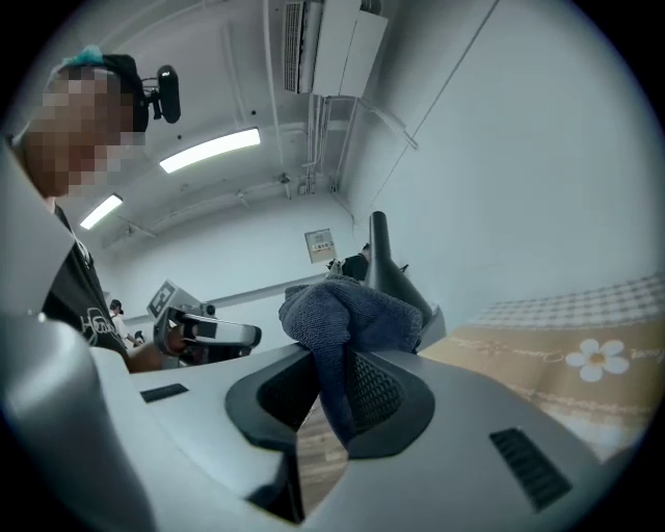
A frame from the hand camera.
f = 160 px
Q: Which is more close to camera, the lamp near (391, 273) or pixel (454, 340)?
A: lamp near (391, 273)
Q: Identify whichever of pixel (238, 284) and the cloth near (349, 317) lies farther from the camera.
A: pixel (238, 284)
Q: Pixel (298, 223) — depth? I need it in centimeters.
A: 274.2
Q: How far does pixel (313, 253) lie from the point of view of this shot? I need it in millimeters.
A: 2677
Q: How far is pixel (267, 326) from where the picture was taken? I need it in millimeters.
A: 2403
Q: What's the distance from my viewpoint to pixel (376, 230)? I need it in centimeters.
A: 34.1
